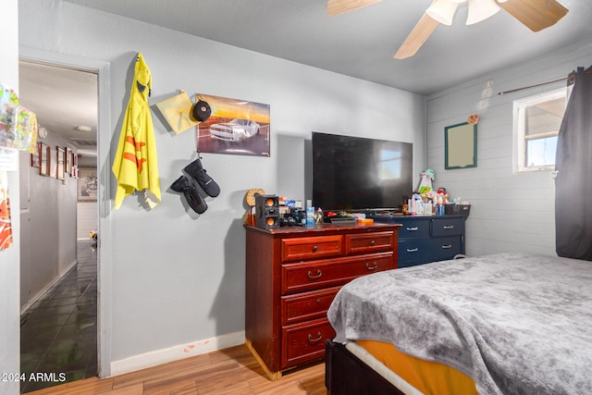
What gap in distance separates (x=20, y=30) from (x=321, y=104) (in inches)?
91.6

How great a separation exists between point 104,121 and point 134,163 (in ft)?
1.30

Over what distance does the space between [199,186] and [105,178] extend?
654mm

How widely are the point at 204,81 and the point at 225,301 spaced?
190cm

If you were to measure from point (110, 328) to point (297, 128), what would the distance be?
2.27 meters

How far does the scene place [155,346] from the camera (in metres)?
2.14

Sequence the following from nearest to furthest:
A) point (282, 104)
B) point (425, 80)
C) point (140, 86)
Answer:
point (140, 86) < point (282, 104) < point (425, 80)

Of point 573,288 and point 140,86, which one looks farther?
point 140,86

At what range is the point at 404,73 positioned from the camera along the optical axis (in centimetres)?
300

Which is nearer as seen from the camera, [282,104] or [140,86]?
[140,86]

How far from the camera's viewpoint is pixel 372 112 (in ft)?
10.6

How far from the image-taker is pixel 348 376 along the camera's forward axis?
139cm

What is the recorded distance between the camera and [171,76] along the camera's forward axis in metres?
2.21

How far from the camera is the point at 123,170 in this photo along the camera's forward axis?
193 centimetres

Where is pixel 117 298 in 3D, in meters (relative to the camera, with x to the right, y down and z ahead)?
(-1.32, 0.75, 2.03)

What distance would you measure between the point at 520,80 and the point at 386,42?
1.58m

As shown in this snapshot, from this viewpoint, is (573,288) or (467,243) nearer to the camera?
(573,288)

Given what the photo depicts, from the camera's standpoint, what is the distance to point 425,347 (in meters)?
1.03

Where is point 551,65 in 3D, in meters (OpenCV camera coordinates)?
(2.41, -1.25, 2.59)

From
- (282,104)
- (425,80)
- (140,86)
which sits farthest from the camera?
(425,80)

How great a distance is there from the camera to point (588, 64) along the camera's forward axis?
238cm

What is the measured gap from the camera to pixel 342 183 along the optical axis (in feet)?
9.00

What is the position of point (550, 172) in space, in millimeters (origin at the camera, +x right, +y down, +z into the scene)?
(2406, -236, 2592)
